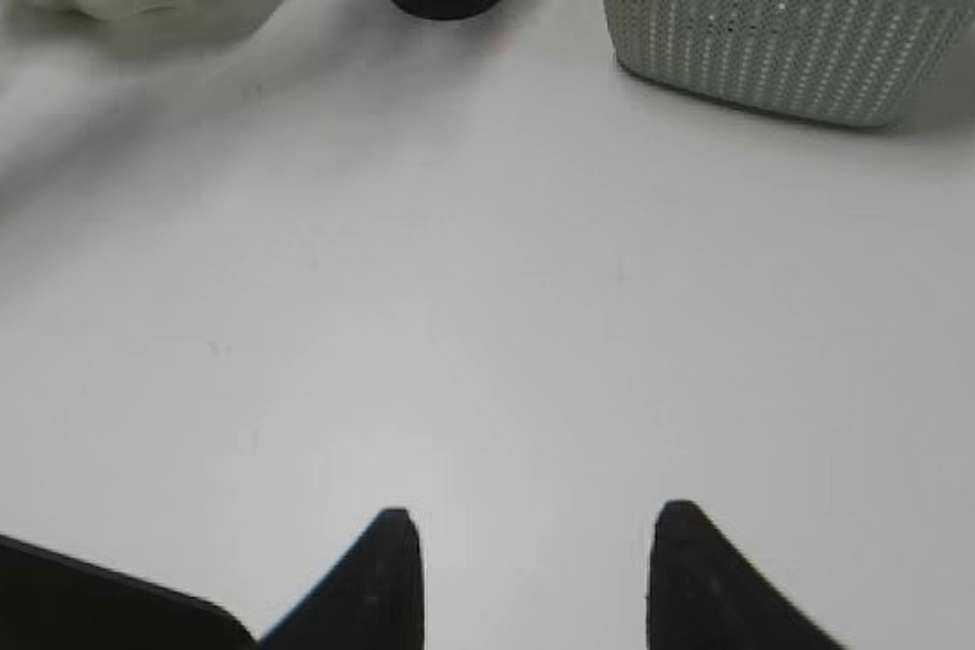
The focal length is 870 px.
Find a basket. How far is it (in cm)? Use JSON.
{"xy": [794, 43], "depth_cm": 42.3}
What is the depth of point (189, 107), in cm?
47.1
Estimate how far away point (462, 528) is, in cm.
33.9
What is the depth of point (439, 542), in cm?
33.6
